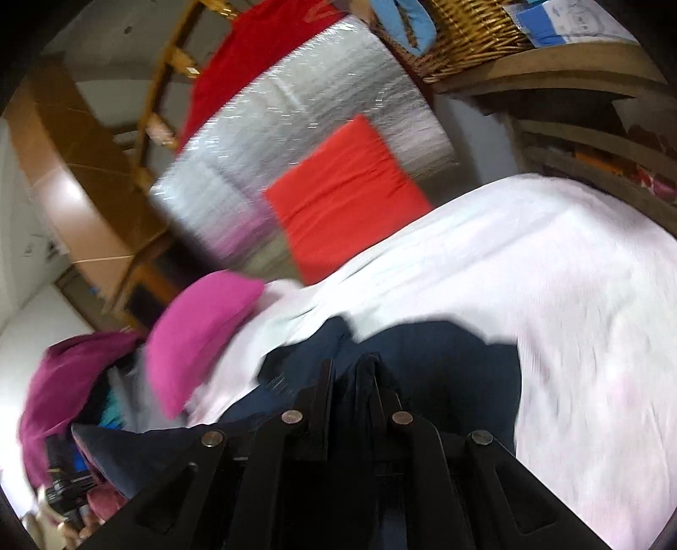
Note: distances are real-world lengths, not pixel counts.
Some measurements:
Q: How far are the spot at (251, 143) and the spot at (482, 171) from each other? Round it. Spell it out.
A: Seventy-eight centimetres
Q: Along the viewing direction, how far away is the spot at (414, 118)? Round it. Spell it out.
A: Sixty-two centimetres
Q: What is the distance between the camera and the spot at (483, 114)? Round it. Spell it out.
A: Sixty centimetres
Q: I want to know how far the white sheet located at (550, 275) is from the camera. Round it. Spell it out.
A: Twenty-three centimetres
